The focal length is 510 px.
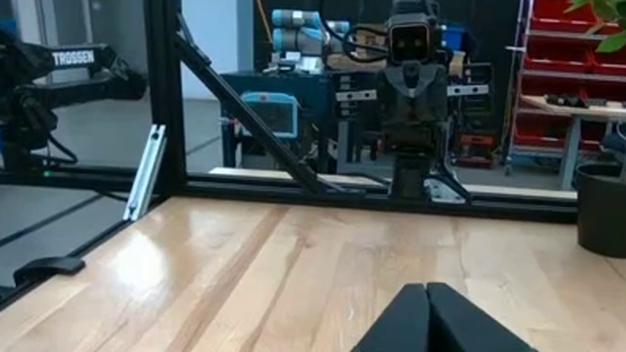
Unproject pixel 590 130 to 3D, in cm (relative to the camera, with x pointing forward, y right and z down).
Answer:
(339.7, 192.5, -32.4)

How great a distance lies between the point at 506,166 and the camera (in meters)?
3.69

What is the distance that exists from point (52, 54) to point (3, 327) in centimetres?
53.2

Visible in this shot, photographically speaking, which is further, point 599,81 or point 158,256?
point 599,81

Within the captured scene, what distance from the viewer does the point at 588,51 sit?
11.528 feet

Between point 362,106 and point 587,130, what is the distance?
335.6 cm

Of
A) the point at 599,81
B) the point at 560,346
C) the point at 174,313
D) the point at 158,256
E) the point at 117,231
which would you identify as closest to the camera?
the point at 560,346

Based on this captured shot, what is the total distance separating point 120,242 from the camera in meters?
0.61

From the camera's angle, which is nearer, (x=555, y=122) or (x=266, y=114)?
(x=266, y=114)

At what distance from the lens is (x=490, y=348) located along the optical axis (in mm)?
70

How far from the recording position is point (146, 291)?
0.50m

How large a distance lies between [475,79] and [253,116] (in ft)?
1.01

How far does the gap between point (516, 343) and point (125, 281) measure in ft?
1.63

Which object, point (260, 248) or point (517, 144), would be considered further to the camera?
point (517, 144)

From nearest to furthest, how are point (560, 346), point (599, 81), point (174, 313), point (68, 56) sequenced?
point (560, 346) < point (174, 313) < point (68, 56) < point (599, 81)

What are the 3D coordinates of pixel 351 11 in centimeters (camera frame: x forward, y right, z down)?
(405.4, 31.0, -126.0)

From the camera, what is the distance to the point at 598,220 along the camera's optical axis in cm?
57.6

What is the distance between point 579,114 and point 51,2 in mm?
4477

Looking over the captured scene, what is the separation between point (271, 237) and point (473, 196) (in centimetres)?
31.4

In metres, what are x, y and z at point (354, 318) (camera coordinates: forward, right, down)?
(0.446, 0.037, 0.126)

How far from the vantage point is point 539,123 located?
3.55 m

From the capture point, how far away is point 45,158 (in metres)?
0.83

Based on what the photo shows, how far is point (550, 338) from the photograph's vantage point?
1.353 feet
